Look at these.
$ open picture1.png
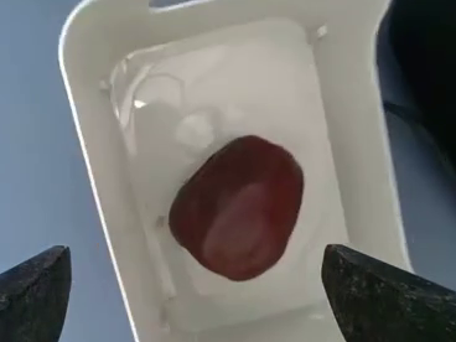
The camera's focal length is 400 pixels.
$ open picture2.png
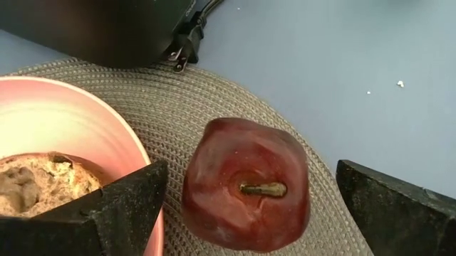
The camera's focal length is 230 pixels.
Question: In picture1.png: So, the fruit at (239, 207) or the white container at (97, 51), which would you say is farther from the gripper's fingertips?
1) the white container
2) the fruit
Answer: 1

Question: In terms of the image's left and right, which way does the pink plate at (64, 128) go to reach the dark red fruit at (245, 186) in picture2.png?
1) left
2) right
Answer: 2

